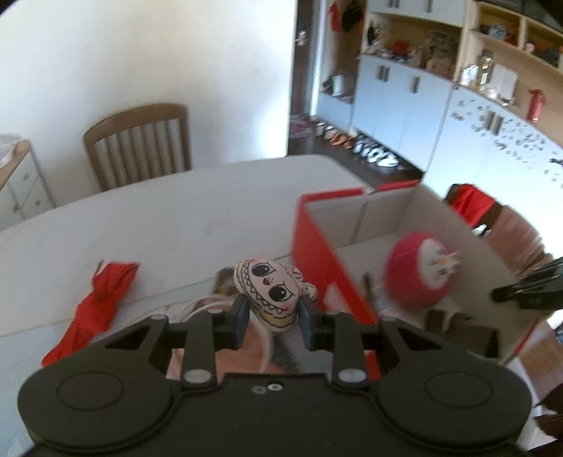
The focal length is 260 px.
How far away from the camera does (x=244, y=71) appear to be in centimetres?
89.8

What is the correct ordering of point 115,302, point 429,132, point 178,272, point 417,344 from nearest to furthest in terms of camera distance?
1. point 417,344
2. point 115,302
3. point 178,272
4. point 429,132

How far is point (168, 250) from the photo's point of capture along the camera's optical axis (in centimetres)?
33.0

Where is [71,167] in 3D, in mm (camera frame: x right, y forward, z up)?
(-817, 779, 281)

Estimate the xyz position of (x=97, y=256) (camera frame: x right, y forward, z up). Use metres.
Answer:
(-0.259, 0.312, -0.025)

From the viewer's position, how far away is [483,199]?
458 millimetres

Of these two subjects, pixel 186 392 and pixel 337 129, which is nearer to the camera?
pixel 186 392

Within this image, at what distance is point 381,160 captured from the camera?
76.73 inches

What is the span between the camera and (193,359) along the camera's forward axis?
0.066 meters

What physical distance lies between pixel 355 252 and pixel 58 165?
1094mm

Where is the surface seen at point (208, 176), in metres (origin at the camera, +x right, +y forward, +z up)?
(-0.127, 0.463, 0.113)

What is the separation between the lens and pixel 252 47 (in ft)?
2.757

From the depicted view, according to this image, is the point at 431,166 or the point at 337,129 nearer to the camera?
the point at 431,166

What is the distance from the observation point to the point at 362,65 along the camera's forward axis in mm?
1769

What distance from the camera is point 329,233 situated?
0.318m

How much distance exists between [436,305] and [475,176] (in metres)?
1.494

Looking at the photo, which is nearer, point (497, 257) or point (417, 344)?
point (417, 344)

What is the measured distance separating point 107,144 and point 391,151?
1949 mm

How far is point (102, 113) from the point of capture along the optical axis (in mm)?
729

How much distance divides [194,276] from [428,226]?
31.0 centimetres

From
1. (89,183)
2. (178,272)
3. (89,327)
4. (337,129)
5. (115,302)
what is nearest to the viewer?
(89,327)

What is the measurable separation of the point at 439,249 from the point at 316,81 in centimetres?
262.3

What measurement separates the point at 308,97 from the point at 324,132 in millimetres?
545
